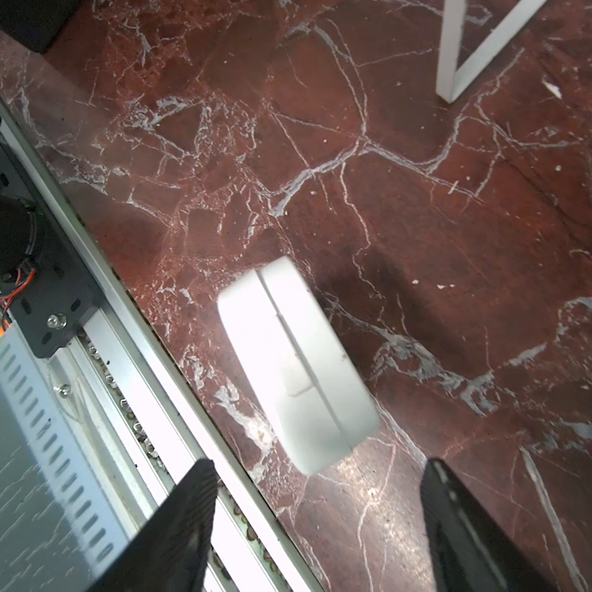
- Tap the metal rail at (131,316) on its right side, camera view. Does the metal rail at (131,316) end up closer or farther, relative to the white rounded-square clock at (296,365)?
- farther
- If sunlight bounced off a mirror at the metal rail at (131,316) and landed on the white rounded-square clock at (296,365), which way in the frame would the reflected light travel, right or left?
- right
